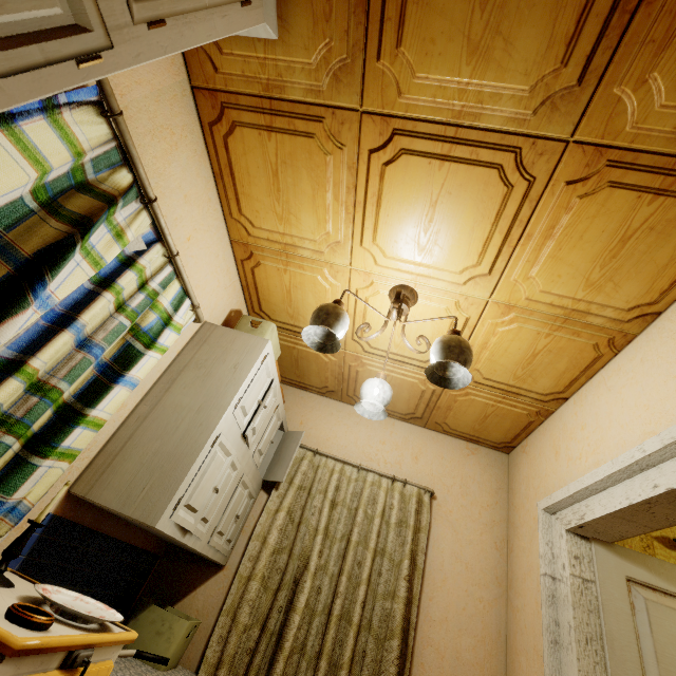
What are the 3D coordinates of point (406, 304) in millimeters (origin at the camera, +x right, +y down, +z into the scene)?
(404, -197, 2004)

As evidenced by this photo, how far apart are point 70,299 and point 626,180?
7.24 ft

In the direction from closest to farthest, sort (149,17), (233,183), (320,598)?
(149,17) → (233,183) → (320,598)

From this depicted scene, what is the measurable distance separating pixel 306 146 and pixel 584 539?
259cm

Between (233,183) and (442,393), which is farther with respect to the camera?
(442,393)

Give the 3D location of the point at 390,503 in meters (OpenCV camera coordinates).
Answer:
(0.42, 1.32, 2.70)

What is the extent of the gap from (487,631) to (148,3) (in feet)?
11.3

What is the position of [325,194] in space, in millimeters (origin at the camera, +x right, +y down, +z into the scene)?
(-64, -756, 1785)

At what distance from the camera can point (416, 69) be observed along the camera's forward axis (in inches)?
50.6

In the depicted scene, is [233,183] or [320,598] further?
[320,598]

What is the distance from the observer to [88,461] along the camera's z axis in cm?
161

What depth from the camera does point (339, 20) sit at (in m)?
1.25

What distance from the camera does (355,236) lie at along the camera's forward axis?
1911 mm

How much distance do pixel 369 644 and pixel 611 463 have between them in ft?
6.05

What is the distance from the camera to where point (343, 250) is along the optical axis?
6.60 ft

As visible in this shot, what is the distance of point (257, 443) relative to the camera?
2406mm

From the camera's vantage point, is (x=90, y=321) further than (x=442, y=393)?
No

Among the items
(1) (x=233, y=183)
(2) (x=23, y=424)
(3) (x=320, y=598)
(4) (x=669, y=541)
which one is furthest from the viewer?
(4) (x=669, y=541)

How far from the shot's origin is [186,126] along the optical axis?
1.64 meters

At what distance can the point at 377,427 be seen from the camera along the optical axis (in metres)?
3.20

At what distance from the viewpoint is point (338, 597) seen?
7.50ft

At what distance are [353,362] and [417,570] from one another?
1.57 meters

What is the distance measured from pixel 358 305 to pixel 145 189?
137 centimetres
